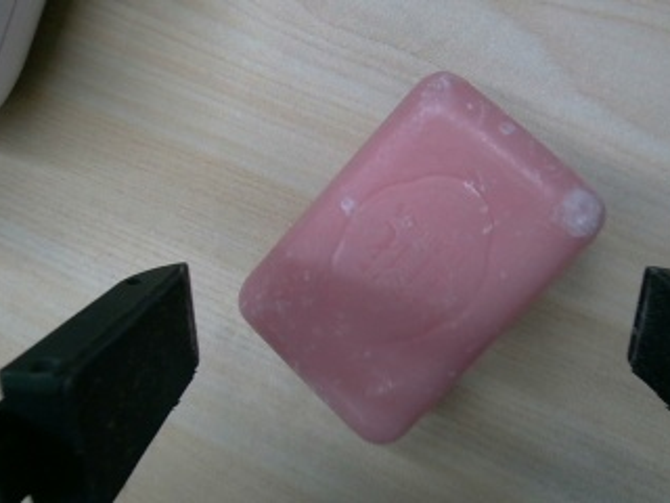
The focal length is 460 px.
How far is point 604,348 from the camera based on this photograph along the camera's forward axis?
11.7 cm

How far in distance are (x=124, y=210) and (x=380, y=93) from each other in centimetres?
8.9

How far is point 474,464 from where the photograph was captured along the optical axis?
0.125 meters

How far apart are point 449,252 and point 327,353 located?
36 millimetres

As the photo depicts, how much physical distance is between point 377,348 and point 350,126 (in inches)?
2.60

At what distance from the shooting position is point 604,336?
0.383ft

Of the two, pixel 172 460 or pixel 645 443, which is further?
pixel 172 460

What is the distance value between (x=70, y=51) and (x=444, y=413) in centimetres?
16.4

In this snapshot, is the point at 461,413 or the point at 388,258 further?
the point at 461,413

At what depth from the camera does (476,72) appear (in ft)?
0.407

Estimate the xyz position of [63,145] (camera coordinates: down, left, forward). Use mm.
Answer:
(-35, 89, 156)

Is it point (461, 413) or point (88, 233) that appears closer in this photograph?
point (461, 413)

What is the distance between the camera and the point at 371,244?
102 millimetres

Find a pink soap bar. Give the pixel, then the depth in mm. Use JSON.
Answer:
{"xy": [419, 252], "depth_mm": 100}

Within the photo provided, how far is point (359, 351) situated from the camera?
0.103 m

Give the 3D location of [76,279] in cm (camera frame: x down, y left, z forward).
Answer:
(0.9, 8.4, 15.5)

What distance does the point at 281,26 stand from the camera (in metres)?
0.137

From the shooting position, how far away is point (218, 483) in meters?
0.143
